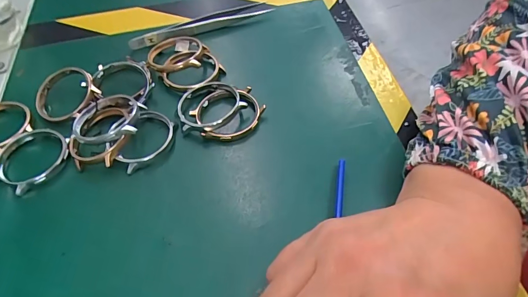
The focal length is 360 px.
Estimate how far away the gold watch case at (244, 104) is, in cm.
25.9
